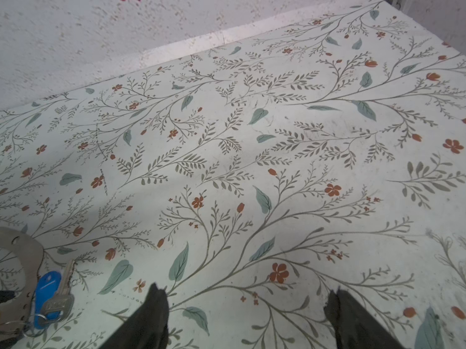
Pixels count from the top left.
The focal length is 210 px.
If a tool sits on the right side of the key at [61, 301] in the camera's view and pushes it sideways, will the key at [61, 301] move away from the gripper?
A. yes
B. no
A. yes
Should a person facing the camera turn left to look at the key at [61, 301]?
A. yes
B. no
B. no
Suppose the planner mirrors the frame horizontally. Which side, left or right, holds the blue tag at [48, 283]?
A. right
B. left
A. right
